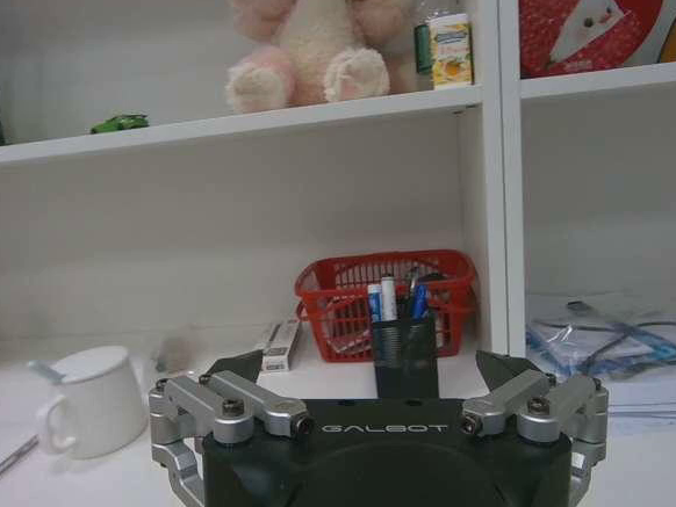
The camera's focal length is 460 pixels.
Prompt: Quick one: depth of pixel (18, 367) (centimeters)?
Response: 76.9 centimeters

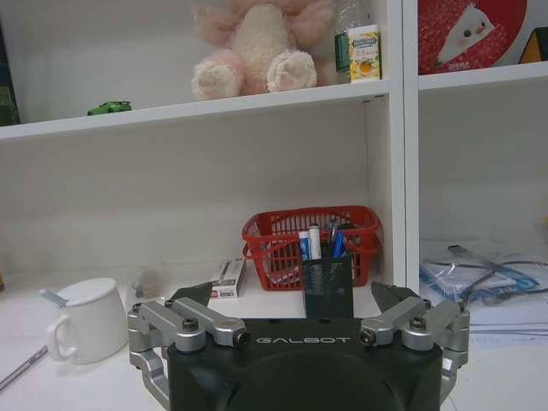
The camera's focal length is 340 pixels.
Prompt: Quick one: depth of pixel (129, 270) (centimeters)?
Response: 81.8 centimeters

